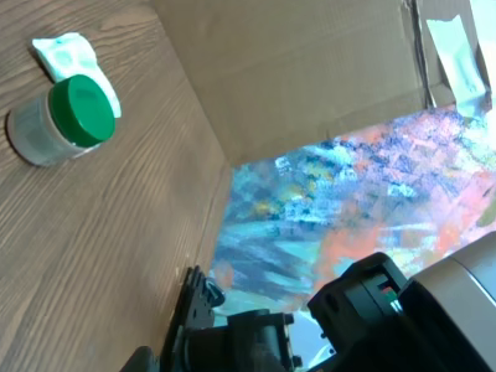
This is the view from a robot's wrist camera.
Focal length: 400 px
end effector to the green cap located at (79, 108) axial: 11.8 inches
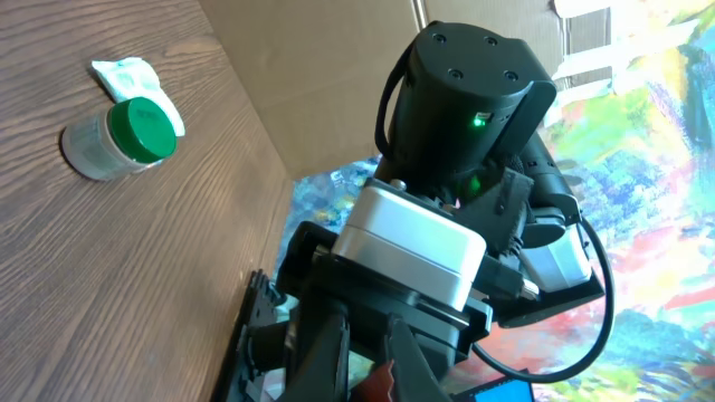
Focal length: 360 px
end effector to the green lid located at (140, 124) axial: 11.0 inches
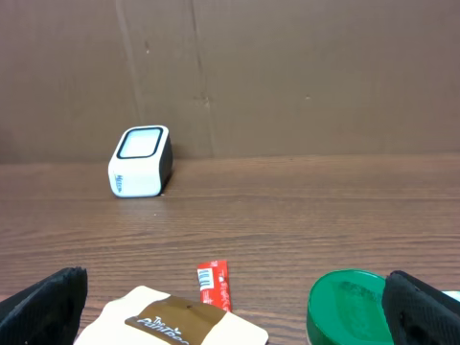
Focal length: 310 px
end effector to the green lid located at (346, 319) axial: 2.5 inches
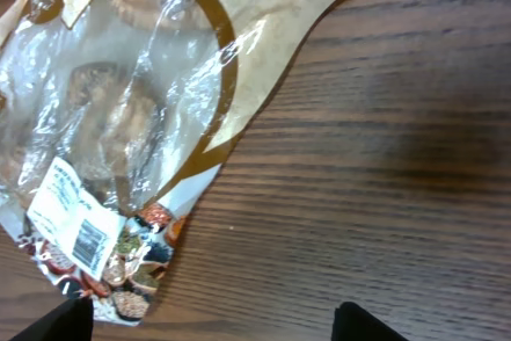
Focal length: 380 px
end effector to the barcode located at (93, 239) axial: 2.7 inches
